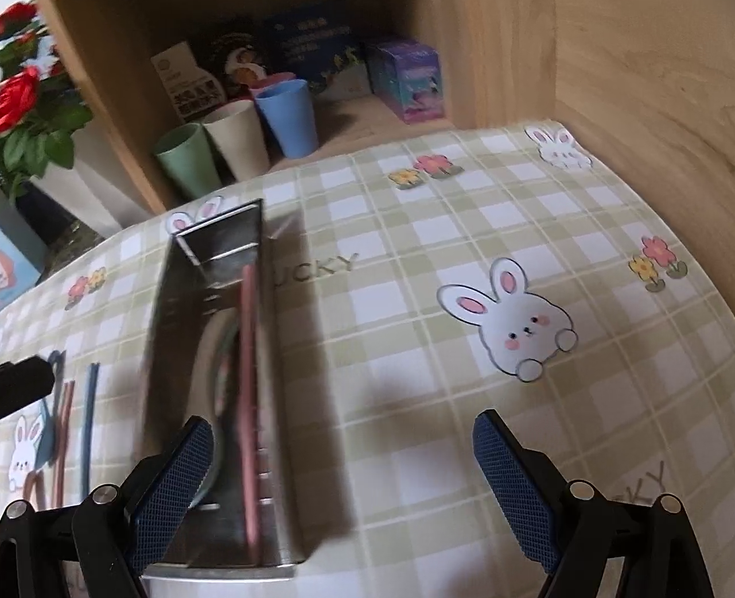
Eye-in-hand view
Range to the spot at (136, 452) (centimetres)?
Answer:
About 16.2 cm.
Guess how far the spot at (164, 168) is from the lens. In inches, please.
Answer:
About 14.8 in.
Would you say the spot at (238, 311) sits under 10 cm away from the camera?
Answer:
No.
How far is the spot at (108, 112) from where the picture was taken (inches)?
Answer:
About 10.6 in.
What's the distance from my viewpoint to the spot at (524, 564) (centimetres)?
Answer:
About 13.2 cm.
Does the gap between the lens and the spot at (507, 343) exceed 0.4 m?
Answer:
No.
